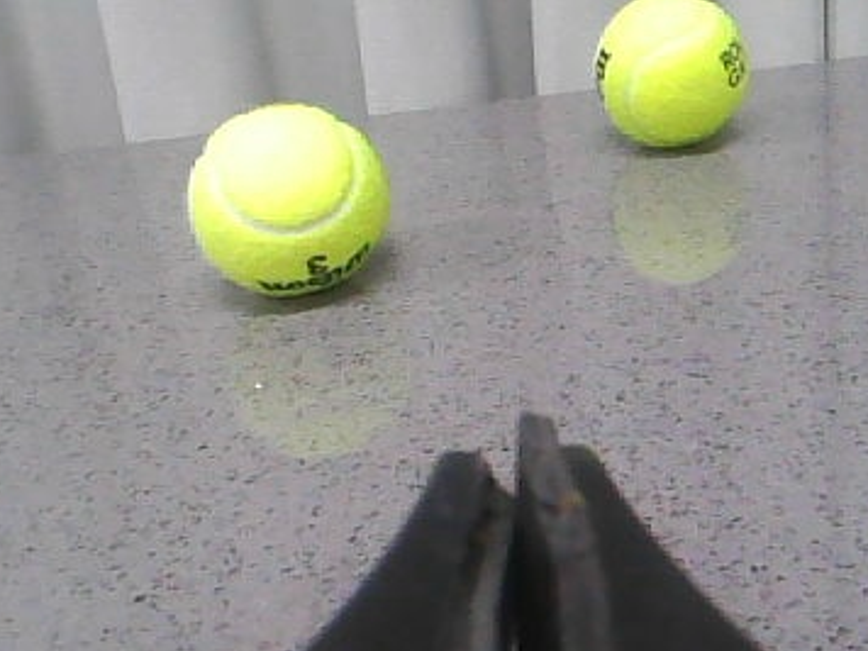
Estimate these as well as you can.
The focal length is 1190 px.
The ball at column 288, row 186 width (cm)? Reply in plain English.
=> Approximately 7.0 centimeters.
